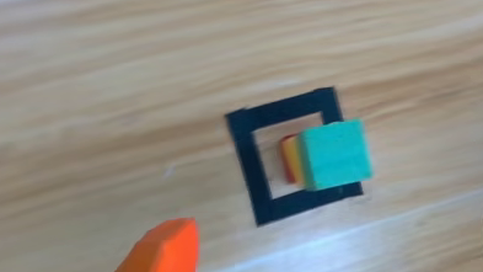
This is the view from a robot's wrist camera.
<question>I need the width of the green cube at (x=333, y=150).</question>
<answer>4.5 cm</answer>
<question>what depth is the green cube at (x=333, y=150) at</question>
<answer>32.1 cm</answer>
